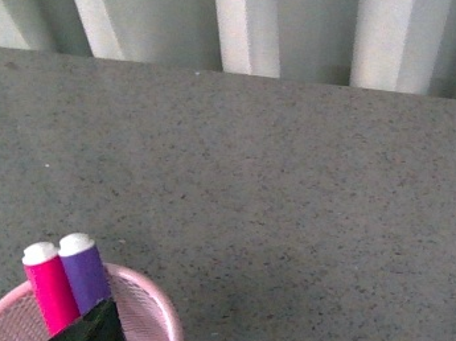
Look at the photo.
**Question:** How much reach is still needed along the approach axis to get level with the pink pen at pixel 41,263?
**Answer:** 9.7 cm

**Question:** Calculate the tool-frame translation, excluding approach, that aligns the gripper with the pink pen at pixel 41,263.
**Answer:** left: 10.8 cm / down: 6.1 cm

